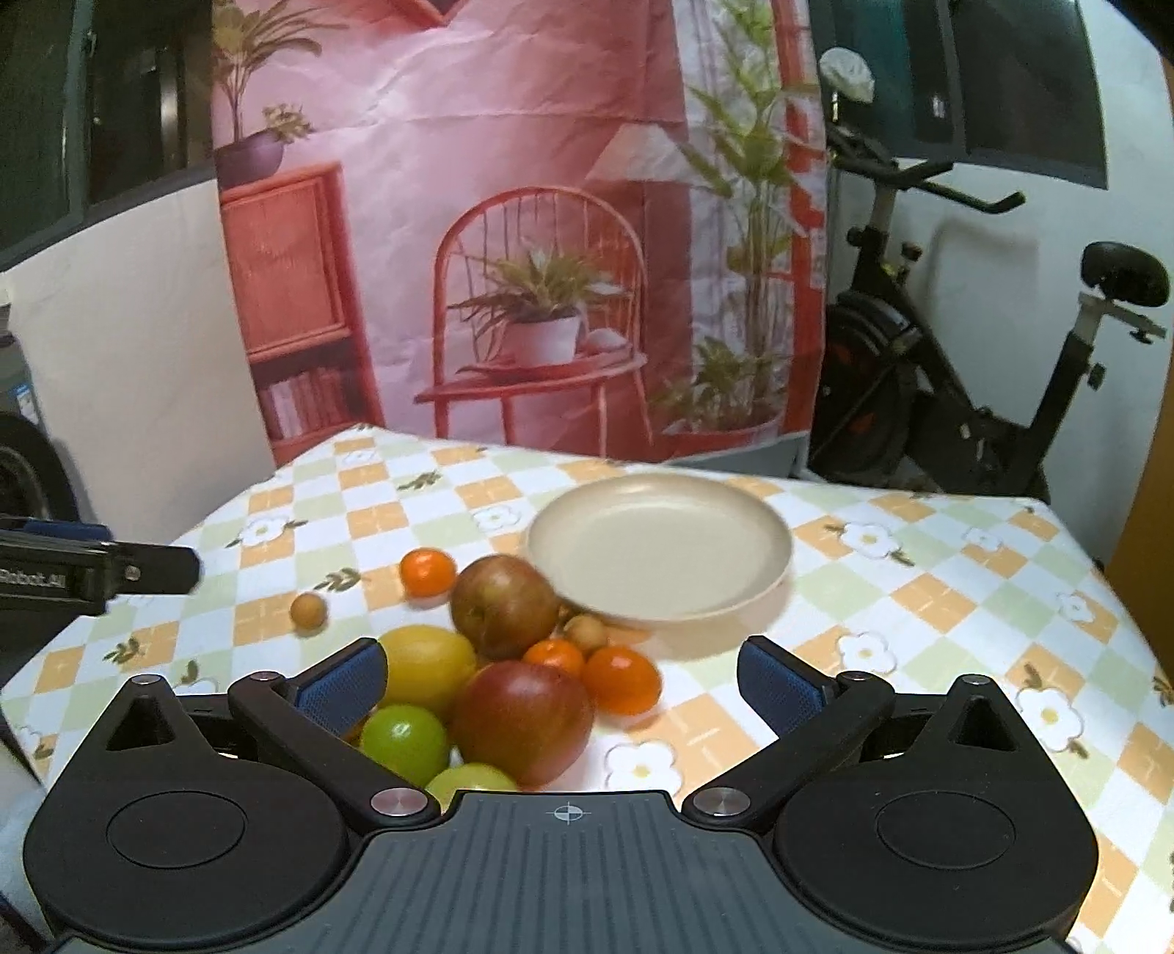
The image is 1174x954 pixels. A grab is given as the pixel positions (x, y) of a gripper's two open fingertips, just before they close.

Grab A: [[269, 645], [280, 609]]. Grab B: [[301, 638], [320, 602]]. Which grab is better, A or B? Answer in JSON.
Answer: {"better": "B", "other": "misses"}

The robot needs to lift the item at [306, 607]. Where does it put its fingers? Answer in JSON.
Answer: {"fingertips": [[291, 641], [330, 600]]}

